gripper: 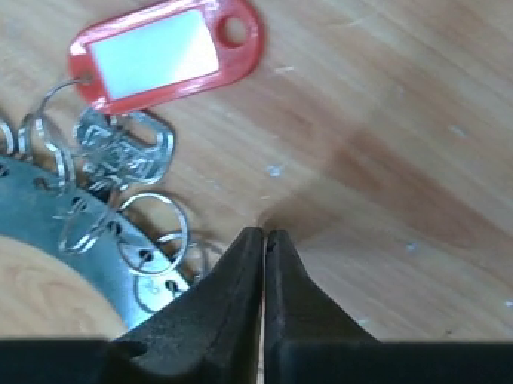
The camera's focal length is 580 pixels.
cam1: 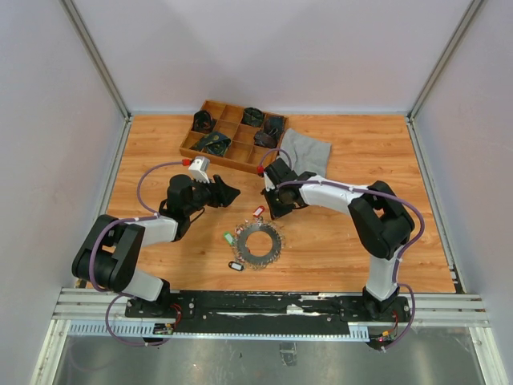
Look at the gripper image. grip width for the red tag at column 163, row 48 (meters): 0.02
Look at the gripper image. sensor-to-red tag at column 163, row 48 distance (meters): 0.13
